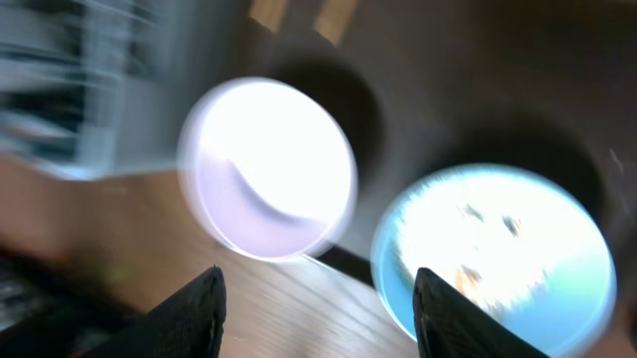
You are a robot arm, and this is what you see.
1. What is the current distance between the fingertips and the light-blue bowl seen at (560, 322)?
Approx. 0.180 m.
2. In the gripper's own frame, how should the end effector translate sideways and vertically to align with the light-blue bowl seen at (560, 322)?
Right: 0.144 m, down: 0.085 m.
